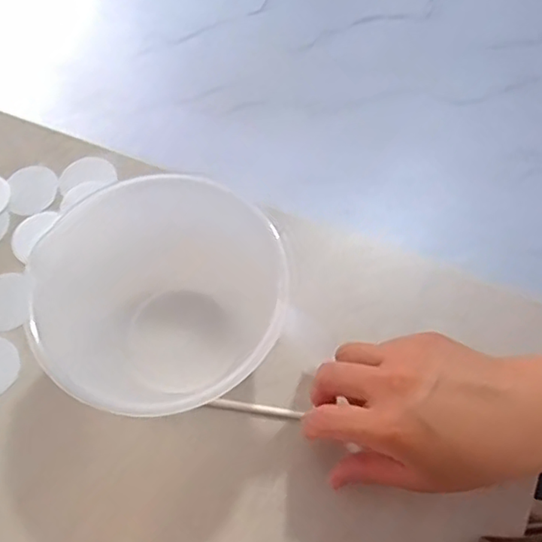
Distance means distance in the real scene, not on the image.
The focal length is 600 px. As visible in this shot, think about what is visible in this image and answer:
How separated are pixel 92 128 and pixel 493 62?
1.033m

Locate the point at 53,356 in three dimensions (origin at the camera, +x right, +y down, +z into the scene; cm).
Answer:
(-12.6, 5.0, 34.3)

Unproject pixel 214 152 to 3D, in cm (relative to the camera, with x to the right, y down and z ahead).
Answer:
(-15.0, -31.3, 159.0)

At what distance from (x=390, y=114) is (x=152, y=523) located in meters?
1.208

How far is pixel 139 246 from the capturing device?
41.3 cm

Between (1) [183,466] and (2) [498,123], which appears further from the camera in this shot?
(2) [498,123]

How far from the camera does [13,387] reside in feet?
1.401

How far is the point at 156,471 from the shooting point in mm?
404

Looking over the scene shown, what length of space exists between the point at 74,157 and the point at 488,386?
39.5cm

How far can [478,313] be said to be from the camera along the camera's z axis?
0.443 metres

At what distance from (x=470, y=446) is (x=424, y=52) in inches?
54.66

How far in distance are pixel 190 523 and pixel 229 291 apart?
0.157 metres

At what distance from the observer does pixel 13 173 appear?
1.697ft

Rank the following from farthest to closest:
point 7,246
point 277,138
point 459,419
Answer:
point 277,138 → point 7,246 → point 459,419

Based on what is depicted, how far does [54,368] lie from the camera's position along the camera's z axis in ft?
1.110

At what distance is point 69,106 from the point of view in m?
1.554

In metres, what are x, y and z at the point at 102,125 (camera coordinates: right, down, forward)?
(-0.444, -0.384, 1.573)

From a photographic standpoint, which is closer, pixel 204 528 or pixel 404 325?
pixel 204 528

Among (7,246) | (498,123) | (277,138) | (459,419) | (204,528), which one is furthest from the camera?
(277,138)

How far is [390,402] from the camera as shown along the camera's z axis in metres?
0.325

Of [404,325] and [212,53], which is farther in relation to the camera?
[212,53]

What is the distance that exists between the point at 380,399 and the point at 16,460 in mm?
258

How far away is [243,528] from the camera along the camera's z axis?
38.8 centimetres
